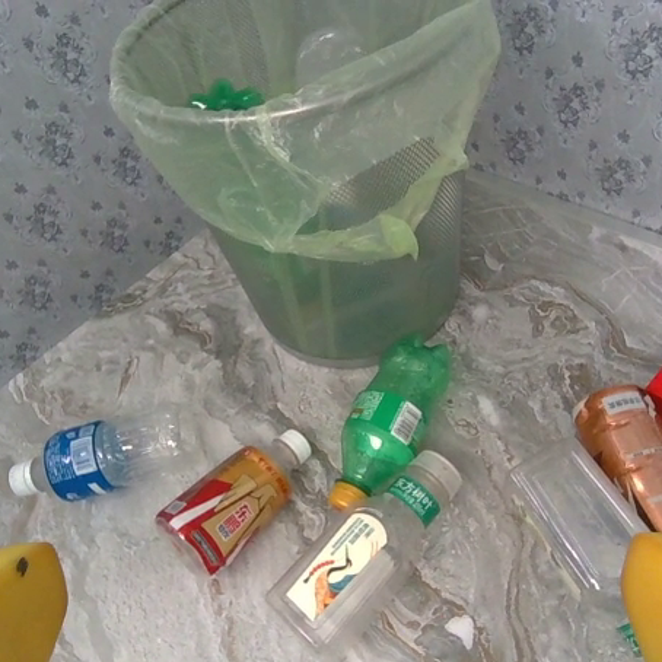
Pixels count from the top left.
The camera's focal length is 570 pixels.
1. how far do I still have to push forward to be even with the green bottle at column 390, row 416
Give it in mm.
308 mm.
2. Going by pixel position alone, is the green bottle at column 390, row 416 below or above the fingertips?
Above.
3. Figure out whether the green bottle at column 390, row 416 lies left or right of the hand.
Right.
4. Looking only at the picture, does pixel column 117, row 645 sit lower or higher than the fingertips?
Lower.
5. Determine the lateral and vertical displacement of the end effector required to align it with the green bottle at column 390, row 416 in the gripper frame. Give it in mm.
Right by 41 mm; down by 162 mm.
